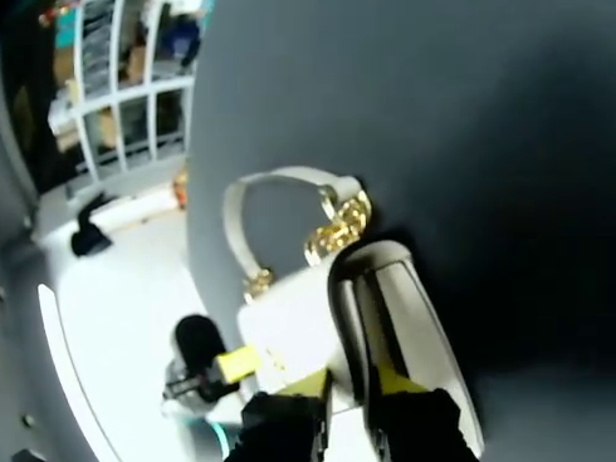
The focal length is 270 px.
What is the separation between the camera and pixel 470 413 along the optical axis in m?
0.09

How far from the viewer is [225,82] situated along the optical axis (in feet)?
0.76

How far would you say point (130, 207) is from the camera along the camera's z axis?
106.23 inches

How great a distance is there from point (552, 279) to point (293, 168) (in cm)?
14.9

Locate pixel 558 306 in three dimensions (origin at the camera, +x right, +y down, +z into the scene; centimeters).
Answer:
(8.4, 2.3, 5.8)

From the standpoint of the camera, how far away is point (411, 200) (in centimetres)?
10.3

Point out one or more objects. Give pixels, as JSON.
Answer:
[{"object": "chain links", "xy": [338, 224]}]

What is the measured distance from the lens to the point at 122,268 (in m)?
2.36

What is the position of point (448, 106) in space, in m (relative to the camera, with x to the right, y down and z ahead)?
(0.047, -0.047, 0.078)

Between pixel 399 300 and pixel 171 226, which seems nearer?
pixel 399 300

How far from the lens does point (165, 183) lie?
3076mm

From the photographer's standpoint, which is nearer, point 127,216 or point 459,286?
point 459,286

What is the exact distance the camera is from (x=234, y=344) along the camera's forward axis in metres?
0.62

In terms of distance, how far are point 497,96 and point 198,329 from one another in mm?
368

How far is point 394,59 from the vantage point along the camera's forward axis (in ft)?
0.29

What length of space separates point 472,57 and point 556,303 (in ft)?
0.30

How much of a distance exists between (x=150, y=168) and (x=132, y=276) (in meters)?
1.47

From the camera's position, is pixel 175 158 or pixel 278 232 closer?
pixel 278 232
